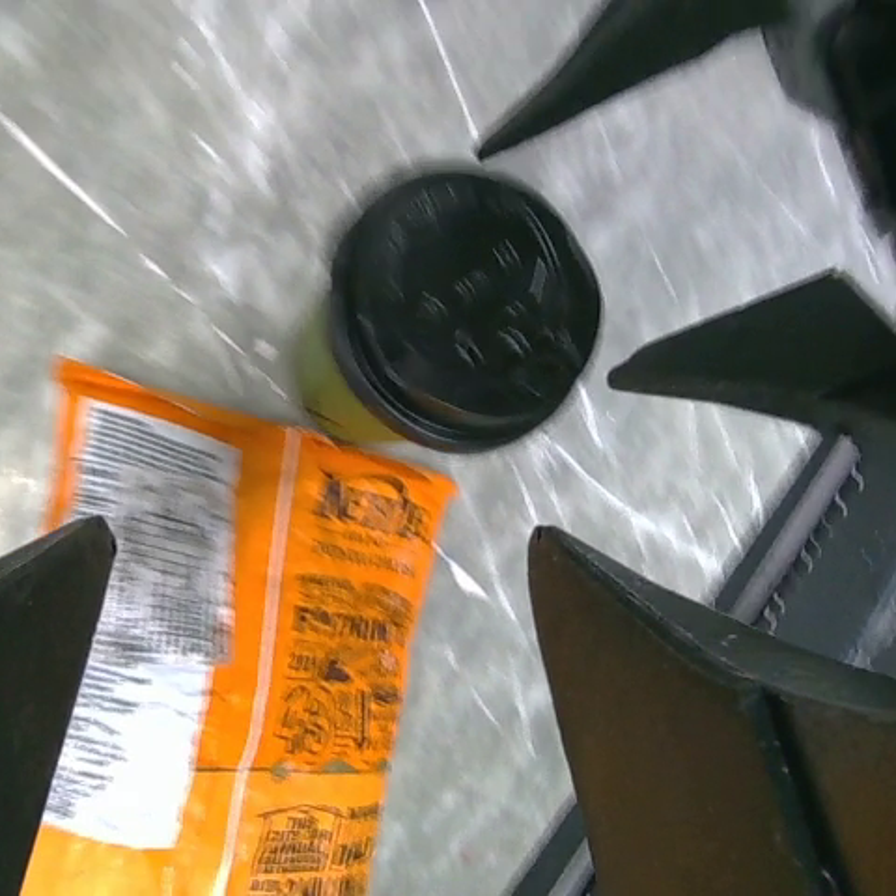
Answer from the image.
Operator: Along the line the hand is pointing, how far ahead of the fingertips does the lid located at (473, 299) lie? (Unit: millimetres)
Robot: 92 mm
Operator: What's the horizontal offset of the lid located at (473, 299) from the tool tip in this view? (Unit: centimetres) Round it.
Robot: right by 4 cm
